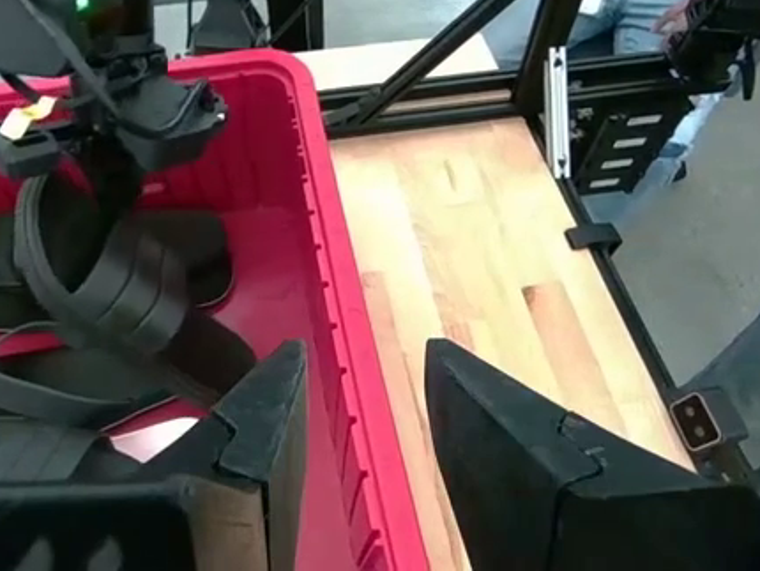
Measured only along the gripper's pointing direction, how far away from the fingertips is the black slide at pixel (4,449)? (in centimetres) 24.5 cm in the pointing direction.
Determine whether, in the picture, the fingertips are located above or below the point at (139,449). In the picture, the fingertips are above the point at (139,449).
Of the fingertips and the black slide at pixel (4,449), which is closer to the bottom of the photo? The black slide at pixel (4,449) is nearer the bottom of the photo than the fingertips.
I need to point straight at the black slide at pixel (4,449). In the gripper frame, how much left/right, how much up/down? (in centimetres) Go 23.7 cm to the left and 21.8 cm down.
